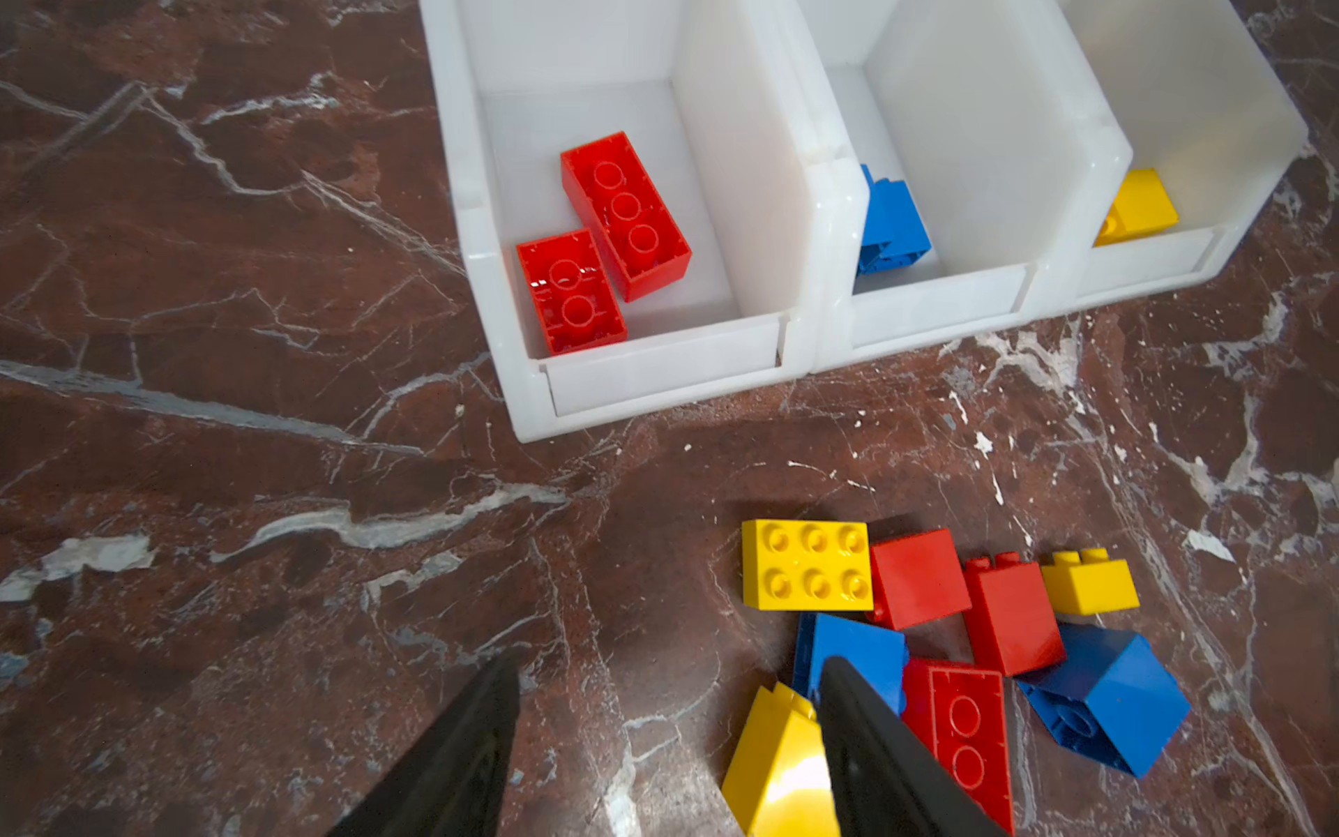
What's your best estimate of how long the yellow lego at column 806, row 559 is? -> 2.0 inches
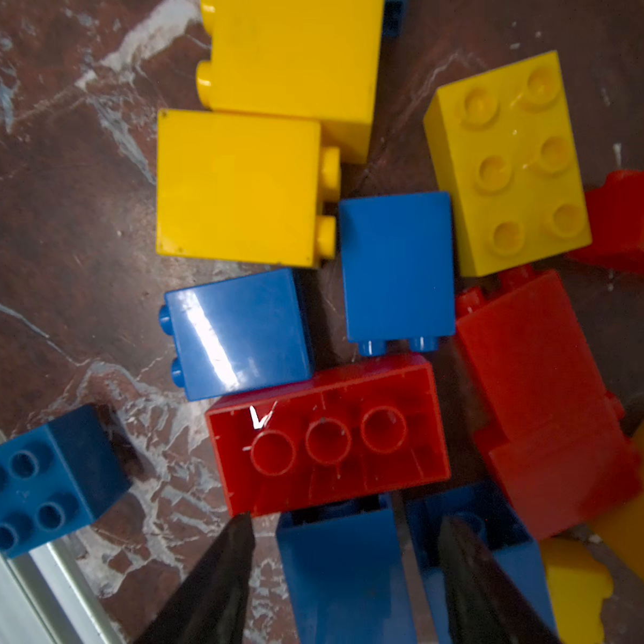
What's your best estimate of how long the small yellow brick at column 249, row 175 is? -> 1.8 inches
